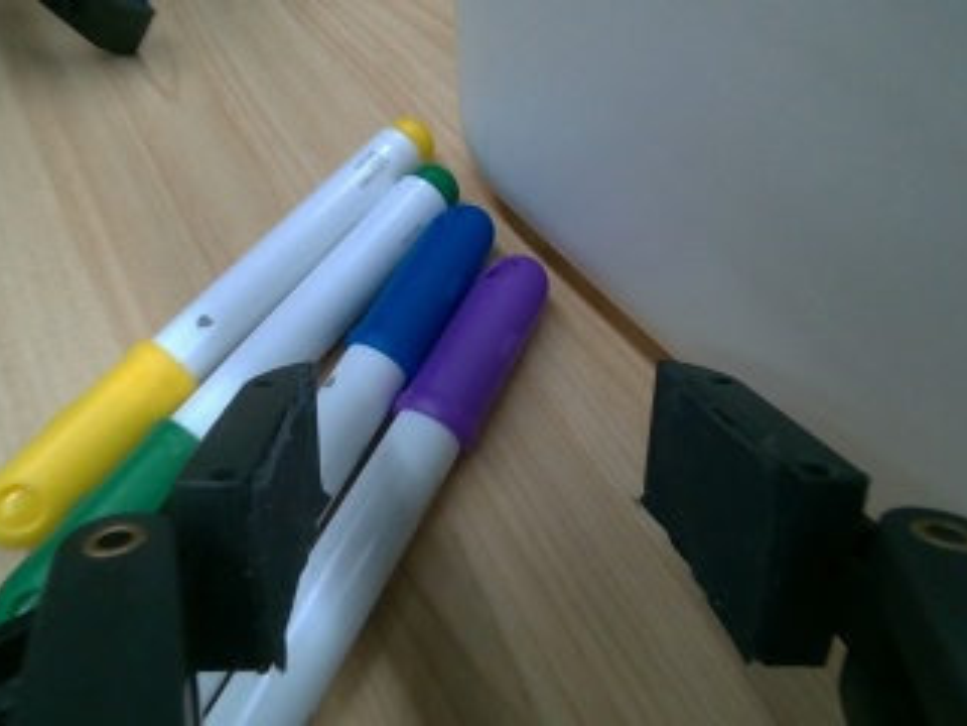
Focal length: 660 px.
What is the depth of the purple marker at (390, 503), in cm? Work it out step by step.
True size ≈ 1.3 cm
Endpoints: (356, 482), (418, 520)
Size in the image = sqrt((418 - 356)^2 + (520 - 482)^2) = 73 px
Depth = focal length * true size / size in the image = 660 * 1.3 / 73 = 11.8 cm
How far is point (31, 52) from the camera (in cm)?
21.6
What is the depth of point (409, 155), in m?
0.165
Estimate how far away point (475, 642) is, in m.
0.120
